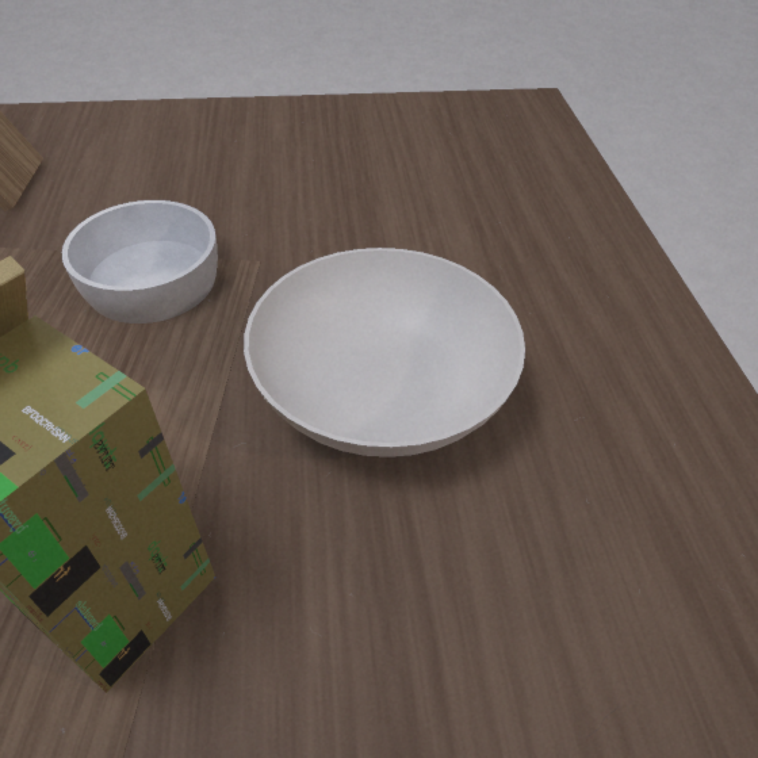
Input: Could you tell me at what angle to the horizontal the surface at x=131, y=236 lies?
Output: 76 deg
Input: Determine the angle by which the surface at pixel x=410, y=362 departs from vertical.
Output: 90 deg
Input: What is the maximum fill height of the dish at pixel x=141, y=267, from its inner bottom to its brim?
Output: 1.4 in
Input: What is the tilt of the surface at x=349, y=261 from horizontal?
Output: 74 deg
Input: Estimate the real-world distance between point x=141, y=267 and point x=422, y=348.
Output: 9.9 in
